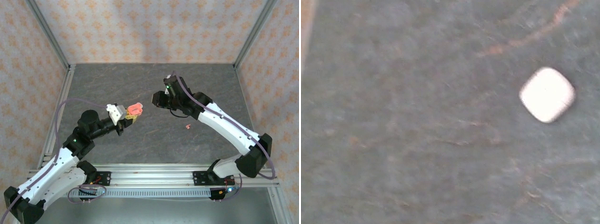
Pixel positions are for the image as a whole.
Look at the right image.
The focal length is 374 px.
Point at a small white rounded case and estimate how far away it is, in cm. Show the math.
Position in the image: (547, 94)
Endpoints: (529, 77), (564, 112)
Apparent size = sqrt((564 - 529)^2 + (112 - 77)^2) = 49 px
True size: about 4.7 cm
Depth = focal length * true size / apparent size = 374 * 4.7 / 49 = 35.9 cm
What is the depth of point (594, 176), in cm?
32.7
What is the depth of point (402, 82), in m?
0.48
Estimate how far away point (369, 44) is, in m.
0.54
